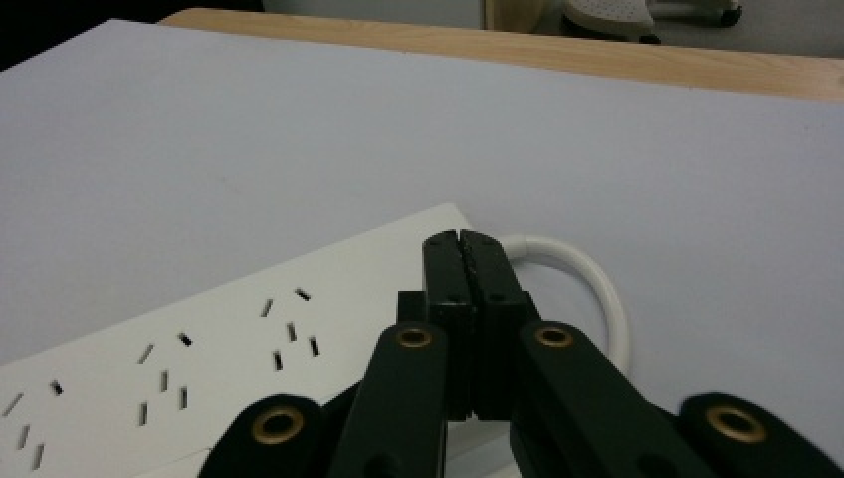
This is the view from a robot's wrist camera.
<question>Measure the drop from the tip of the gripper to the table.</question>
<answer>0.060 m</answer>
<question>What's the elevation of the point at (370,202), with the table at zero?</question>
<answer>0.000 m</answer>
